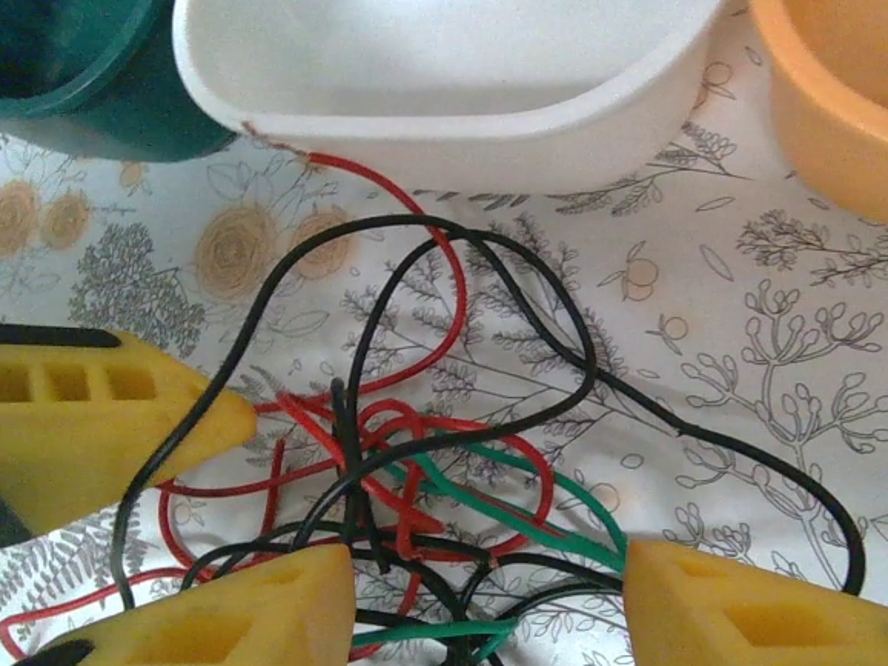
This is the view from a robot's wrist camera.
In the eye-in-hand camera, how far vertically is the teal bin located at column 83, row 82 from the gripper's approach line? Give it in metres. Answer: 0.067 up
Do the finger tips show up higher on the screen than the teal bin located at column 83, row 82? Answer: no
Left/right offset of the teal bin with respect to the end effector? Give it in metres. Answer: 0.128 to the left
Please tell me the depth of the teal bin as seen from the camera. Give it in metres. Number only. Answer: 0.190
